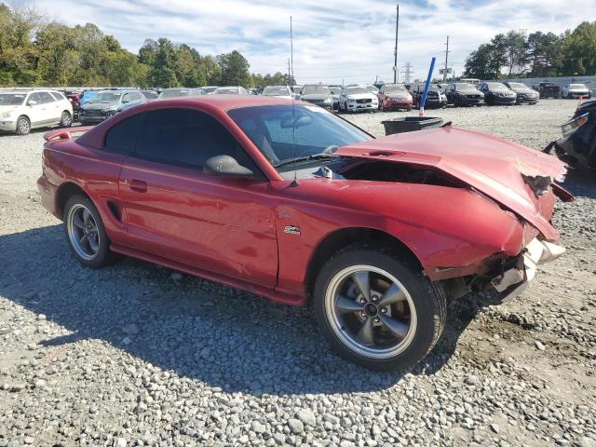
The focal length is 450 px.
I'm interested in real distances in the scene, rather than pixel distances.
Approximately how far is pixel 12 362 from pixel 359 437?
7.45 feet

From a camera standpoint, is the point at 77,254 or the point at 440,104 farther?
the point at 440,104

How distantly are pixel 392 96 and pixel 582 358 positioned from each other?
23.5 meters

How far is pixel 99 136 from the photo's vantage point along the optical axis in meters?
4.16

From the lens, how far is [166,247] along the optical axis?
3596 millimetres

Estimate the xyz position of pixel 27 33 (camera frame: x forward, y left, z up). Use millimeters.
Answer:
(45750, 27373, 19270)

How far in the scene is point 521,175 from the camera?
2982mm

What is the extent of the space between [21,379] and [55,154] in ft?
8.10

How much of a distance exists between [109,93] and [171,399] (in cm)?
2046

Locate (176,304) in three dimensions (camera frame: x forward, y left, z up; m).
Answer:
(3.61, 0.97, -0.64)

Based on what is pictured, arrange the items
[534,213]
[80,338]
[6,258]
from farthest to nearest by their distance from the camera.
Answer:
[6,258] → [80,338] → [534,213]

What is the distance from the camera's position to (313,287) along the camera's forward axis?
2973 millimetres

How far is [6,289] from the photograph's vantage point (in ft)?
13.2

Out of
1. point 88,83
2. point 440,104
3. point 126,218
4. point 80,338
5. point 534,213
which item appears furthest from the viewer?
point 88,83

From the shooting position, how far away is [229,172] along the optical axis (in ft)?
9.62

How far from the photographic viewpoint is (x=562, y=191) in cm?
354

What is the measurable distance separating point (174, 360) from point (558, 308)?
2748mm

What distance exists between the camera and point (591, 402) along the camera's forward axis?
7.80 feet

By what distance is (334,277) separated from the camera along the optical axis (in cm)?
271

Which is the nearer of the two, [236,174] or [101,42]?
[236,174]

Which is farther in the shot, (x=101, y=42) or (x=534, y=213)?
(x=101, y=42)

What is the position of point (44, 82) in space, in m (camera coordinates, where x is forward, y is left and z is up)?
(48.19, 27.05, 15.04)

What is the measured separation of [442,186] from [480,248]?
1.58ft
